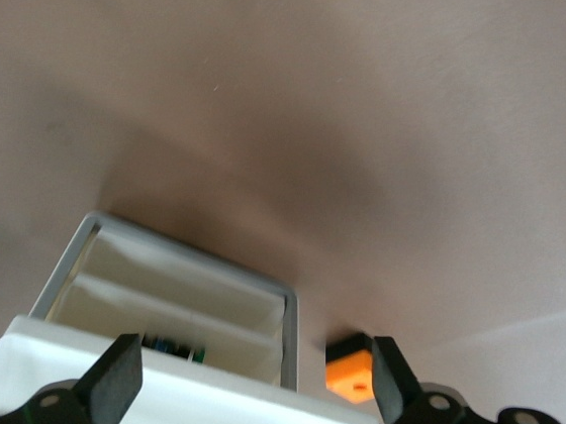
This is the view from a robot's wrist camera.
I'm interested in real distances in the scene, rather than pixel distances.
range the point at column 255, row 38 to the point at column 489, row 294:
17.1in
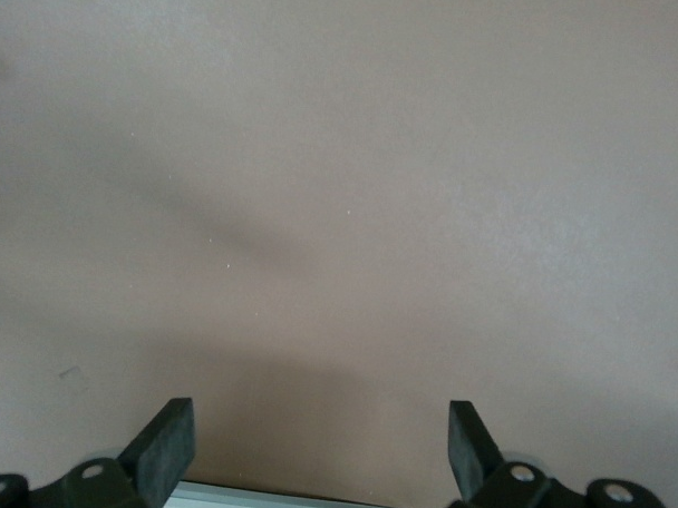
range the point at column 355, row 96 to the point at column 242, row 155:
3.9in
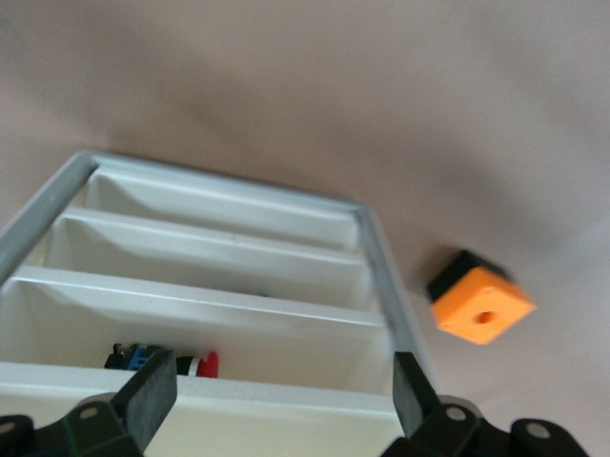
range the point at column 286, row 314 to the point at column 191, row 208:
6.4in
